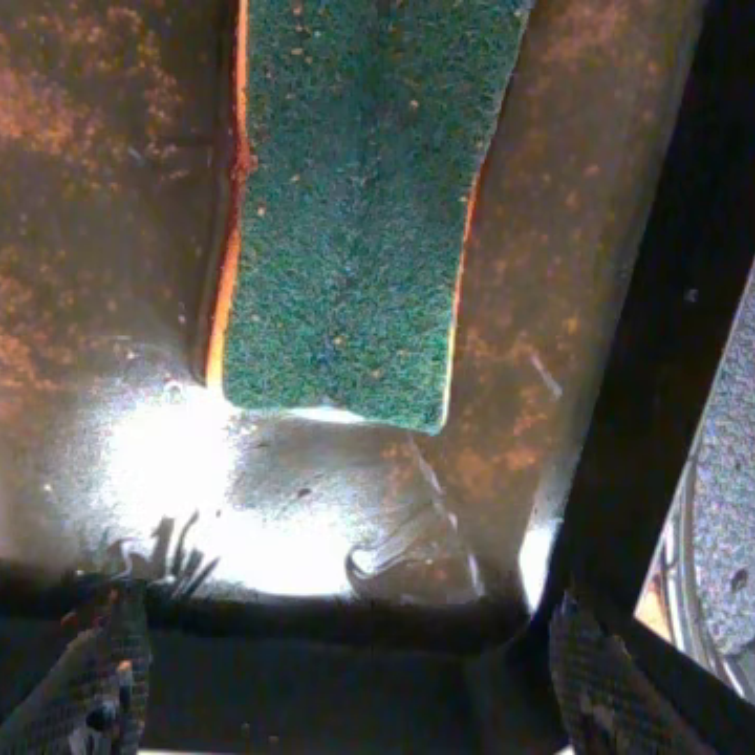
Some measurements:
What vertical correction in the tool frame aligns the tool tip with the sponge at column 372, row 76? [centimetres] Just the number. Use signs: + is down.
-6.7
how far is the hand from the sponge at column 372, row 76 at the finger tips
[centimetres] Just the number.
9.1
